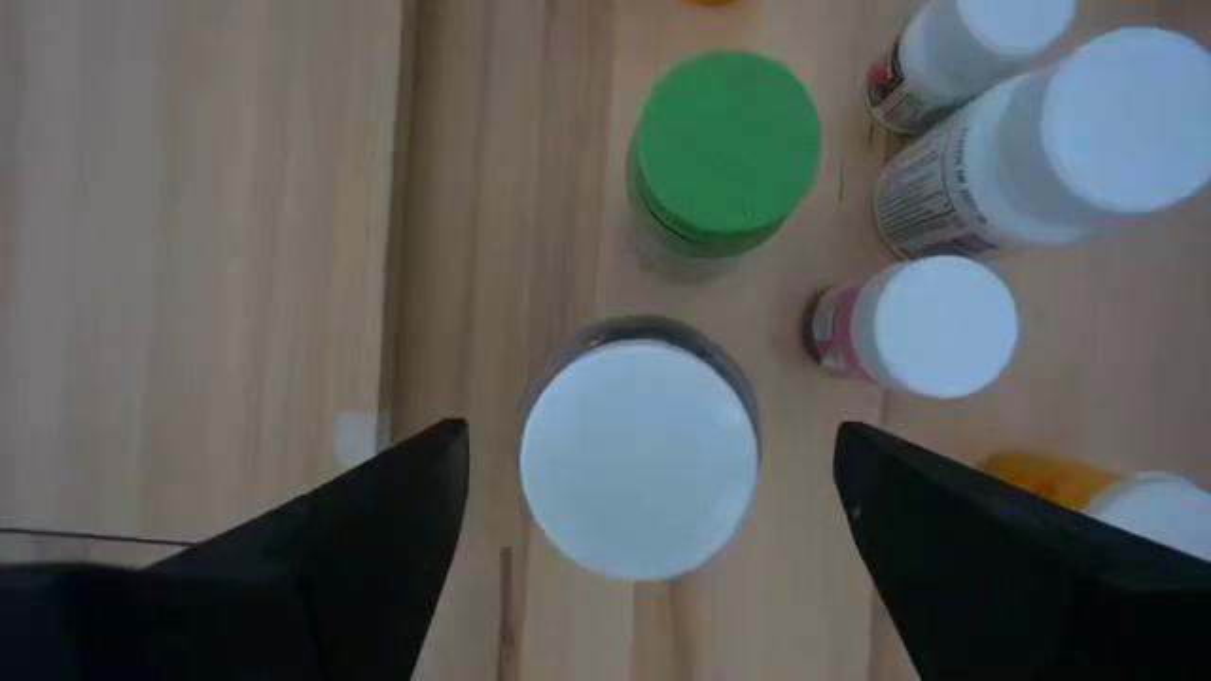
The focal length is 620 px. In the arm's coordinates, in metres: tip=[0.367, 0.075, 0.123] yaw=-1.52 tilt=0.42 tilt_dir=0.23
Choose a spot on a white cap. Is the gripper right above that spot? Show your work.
White cap: at (640, 432)
Going straight down, the gripper lands at: (666, 446)
Offset right in the picture ~ -0.005 m
Offset up in the picture ~ 0.002 m
Picture right, in the arm's axes = (cos(yaw), sin(yaw)) = (cos(-1.52), sin(-1.52)) = (0.051, -0.999)
Picture up, in the arm's axes = (-sin(yaw), cos(yaw)) = (0.999, 0.051)
Move = offset right * picture right + offset up * picture up = -0.005 * (0.051, -0.999) + 0.002 * (0.999, 0.051) = (0.002, 0.005) m
New position = tip + move = (0.367, 0.075) + (0.002, 0.005) = (0.369, 0.080) m
Length of the move = sqrt(0.002**2 + 0.005**2) = 0.005 m
Lined up (within 0.02 m)? 0.005 < 0.02, so yes
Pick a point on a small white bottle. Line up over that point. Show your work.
Small white bottle: at (1073, 152)
Going straight down, the gripper lands at: (666, 446)
Offset right in the picture ~ 0.095 m
Offset up in the picture ~ 0.065 m
Picture right, in the arm's axes = (cos(yaw), sin(yaw)) = (cos(-1.52), sin(-1.52)) = (0.051, -0.999)
Picture up, in the arm's axes = (-sin(yaw), cos(yaw)) = (0.999, 0.051)
Move = offset right * picture right + offset up * picture up = 0.095 * (0.051, -0.999) + 0.065 * (0.999, 0.051) = (0.070, -0.092) m
New position = tip + move = (0.367, 0.075) + (0.070, -0.092) = (0.437, -0.017) m
Length of the move = sqrt(0.070**2 + (-0.092)**2) = 0.116 m
Lined up already (within 0.02 m)? 0.116 >= 0.02, so no
